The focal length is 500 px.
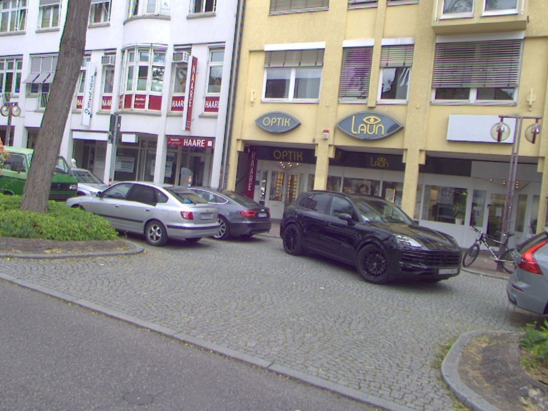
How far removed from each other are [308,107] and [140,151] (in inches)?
435

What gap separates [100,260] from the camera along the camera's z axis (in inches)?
337

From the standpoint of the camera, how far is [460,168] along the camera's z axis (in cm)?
1852

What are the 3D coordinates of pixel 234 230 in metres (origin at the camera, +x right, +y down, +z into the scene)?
(-1.10, 0.67, 13.78)

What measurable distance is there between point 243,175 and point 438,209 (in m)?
9.84

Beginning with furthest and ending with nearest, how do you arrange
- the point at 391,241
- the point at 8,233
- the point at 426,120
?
1. the point at 426,120
2. the point at 391,241
3. the point at 8,233

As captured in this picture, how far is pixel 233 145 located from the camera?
2013 centimetres

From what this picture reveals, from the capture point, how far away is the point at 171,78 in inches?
856

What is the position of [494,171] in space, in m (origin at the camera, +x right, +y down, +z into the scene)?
(7.75, -1.16, 18.07)

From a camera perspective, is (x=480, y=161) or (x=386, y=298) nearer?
(x=386, y=298)

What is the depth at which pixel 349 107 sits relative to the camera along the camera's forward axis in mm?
18108

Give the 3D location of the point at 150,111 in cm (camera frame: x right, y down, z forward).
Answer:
(-557, -407, 2201)

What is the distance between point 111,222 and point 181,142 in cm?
1158

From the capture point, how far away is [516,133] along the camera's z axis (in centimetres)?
1362

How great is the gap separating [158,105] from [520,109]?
14.3 metres

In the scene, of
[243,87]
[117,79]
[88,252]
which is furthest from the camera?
[117,79]

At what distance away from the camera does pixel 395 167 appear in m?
19.7

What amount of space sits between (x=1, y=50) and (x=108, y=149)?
10609 millimetres

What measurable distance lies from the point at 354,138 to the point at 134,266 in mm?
11340

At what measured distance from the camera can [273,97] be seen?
22.6m

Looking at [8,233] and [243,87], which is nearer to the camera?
[8,233]

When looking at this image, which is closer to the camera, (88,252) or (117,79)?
(88,252)

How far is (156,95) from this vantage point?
72.2 feet
